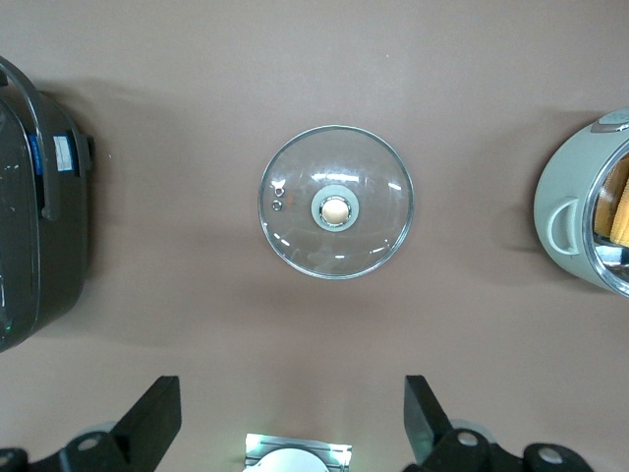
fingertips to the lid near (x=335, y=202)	41.5 centimeters
